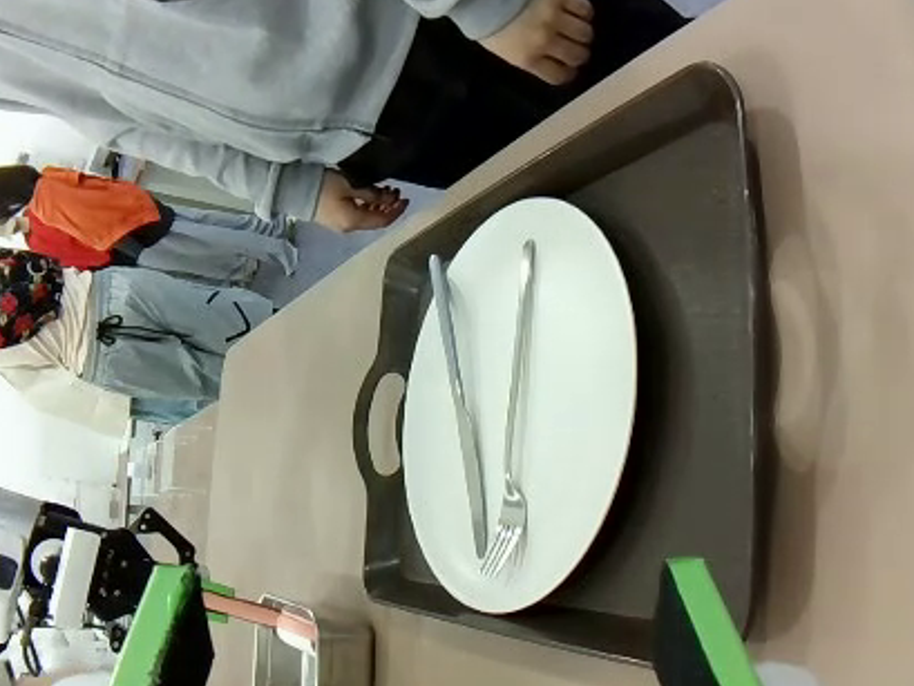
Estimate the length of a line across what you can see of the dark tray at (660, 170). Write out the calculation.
Real span ≈ 29.7 cm
Edge pixels: (560, 144), (560, 644)
Span in the image = 644 - 144 = 500 px
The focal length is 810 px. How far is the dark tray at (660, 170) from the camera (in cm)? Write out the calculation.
Distance = focal length · real span / span in the image = 810 · 29.7 / 500 = 48.1 cm
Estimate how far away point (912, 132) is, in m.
0.295
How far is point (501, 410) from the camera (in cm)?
51.9
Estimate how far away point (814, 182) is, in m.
0.342
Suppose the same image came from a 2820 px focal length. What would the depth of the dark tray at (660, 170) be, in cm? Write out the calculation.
Distance = focal length · real span / span in the image = 2820 · 29.7 / 500 = 167.5 cm
